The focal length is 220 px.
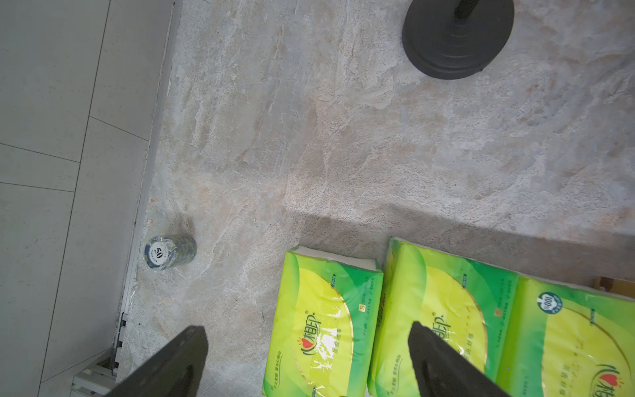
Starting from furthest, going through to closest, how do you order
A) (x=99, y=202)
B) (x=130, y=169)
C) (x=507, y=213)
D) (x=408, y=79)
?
(x=130, y=169)
(x=99, y=202)
(x=408, y=79)
(x=507, y=213)

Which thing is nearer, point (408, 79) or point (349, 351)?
point (349, 351)

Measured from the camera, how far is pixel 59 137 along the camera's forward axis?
0.869 ft

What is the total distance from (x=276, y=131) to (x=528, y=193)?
292 mm

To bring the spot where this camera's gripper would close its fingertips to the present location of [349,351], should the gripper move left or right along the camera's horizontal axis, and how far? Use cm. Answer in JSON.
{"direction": "right", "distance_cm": 3.6}

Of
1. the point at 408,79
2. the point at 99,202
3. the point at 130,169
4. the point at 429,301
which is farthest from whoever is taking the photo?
the point at 130,169

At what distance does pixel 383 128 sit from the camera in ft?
0.872

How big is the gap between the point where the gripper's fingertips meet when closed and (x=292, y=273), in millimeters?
114

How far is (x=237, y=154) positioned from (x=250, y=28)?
163 mm

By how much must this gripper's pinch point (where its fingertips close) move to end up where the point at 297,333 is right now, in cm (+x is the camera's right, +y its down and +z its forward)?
(-1.1, 5.7, 10.8)

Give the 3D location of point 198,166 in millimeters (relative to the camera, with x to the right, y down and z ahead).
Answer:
(-151, -54, 303)

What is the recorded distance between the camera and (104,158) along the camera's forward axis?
1.023 ft

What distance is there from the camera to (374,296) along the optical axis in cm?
19.7

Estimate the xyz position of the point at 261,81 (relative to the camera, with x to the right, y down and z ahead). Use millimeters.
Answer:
(-63, -159, 295)

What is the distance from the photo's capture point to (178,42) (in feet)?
1.049

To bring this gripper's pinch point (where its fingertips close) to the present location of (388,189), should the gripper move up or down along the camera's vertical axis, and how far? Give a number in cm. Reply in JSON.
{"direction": "up", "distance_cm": 7.2}

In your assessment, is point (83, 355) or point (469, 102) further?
point (83, 355)

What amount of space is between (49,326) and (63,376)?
0.077 meters

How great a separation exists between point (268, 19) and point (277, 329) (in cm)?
35.7

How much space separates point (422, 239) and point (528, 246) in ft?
0.344

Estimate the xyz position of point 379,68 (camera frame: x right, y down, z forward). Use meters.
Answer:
(0.087, -0.160, 0.270)

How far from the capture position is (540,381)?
17.1 centimetres

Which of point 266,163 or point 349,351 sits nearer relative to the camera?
point 349,351

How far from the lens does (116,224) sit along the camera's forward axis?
338mm

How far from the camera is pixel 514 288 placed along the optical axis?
182 mm

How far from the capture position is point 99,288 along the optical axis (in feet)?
1.069

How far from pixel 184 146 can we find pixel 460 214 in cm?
35.9
